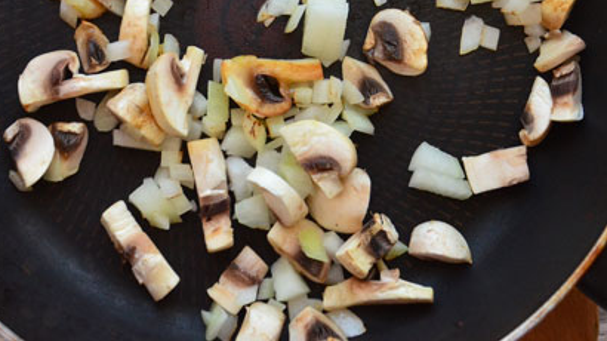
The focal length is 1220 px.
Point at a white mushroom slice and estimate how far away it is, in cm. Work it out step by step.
Location: (212, 193)
Opposite edges: (203, 138), (221, 251)
Apparent size = √((221 − 203)² + (251 − 138)²) = 114 px
Real size ≈ 3.6 cm
Depth = focal length × real size / apparent size = 1220 × 3.6 / 114 = 38.5 cm
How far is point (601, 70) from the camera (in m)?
0.40
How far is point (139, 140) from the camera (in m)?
0.39
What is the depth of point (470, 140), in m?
0.40
